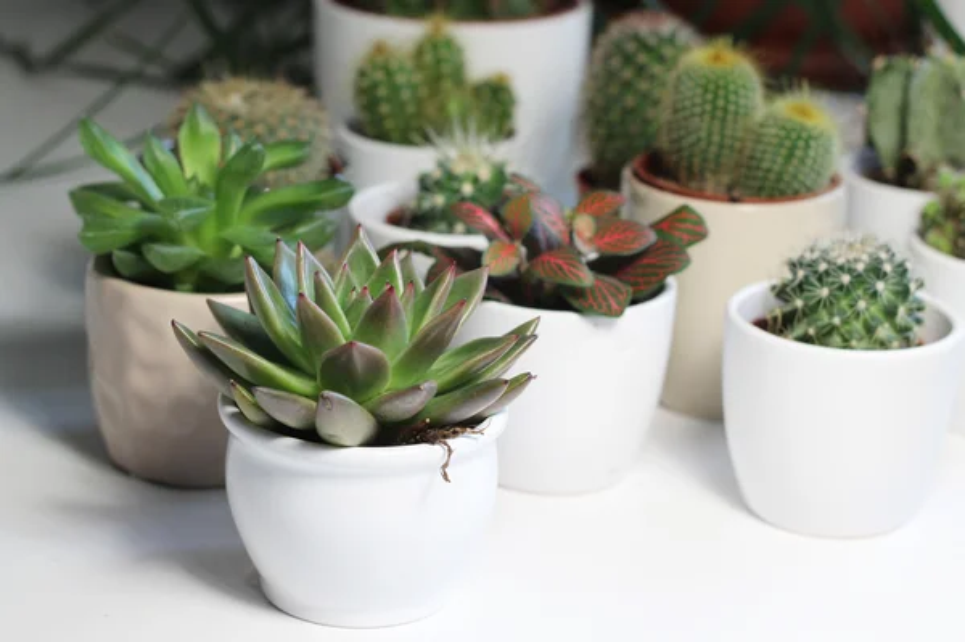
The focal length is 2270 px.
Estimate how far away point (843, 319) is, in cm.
80.6
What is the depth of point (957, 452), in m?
0.90
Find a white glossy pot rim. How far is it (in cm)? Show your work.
Pixel: (349, 456)
Edge pixels: (234, 436), (494, 440)
Apparent span = sqrt((494 - 234)^2 + (440 - 436)^2) = 260 px
Physical span ≈ 8.0 cm
Depth = focal length * physical span / apparent span = 2270 * 8.0 / 260 = 69.8 cm
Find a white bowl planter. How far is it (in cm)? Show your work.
Pixel: (357, 520)
Edge pixels: (232, 510), (483, 530)
Apparent span = sqrt((483 - 232)^2 + (530 - 510)^2) = 252 px
Physical span ≈ 7.9 cm
Depth = focal length * physical span / apparent span = 2270 * 7.9 / 252 = 71.2 cm
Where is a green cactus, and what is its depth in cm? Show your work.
Pixel: (629, 87)
Edge pixels: (599, 182), (657, 12)
Apparent span = sqrt((657 - 599)^2 + (182 - 12)^2) = 180 px
Physical span ≈ 8.1 cm
Depth = focal length * physical span / apparent span = 2270 * 8.1 / 180 = 102.2 cm
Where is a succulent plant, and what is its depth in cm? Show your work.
Pixel: (359, 349)
Edge pixels: (176, 333), (529, 375)
Apparent span = sqrt((529 - 176)^2 + (375 - 333)^2) = 355 px
Physical span ≈ 11.0 cm
Depth = focal length * physical span / apparent span = 2270 * 11.0 / 355 = 70.3 cm
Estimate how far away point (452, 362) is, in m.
0.72
